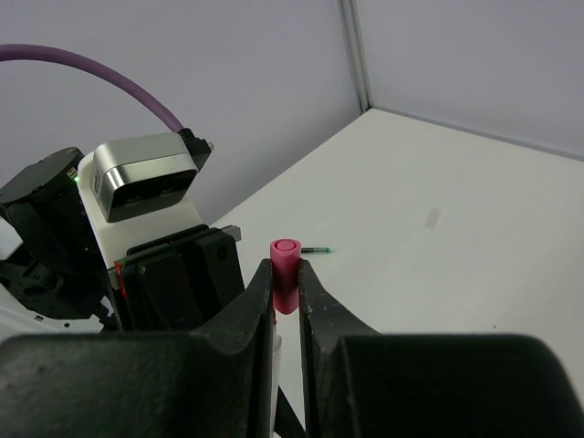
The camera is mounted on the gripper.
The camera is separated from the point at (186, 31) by 649 mm.
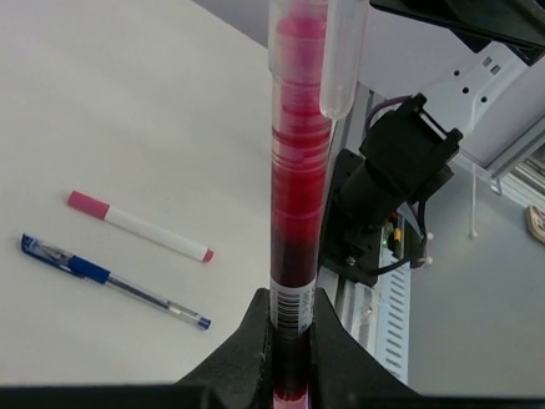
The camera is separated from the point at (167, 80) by 556 mm.
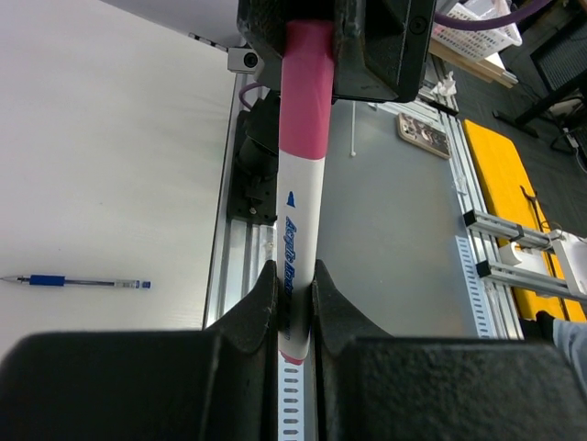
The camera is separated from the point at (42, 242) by 381 mm.
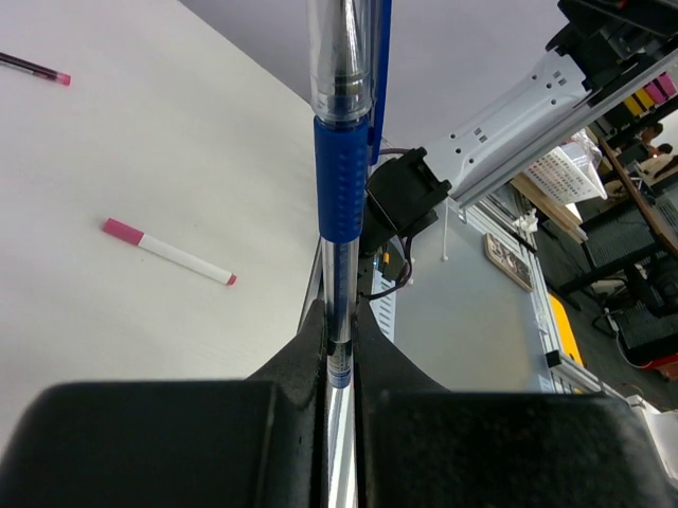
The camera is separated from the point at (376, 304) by 535 mm.
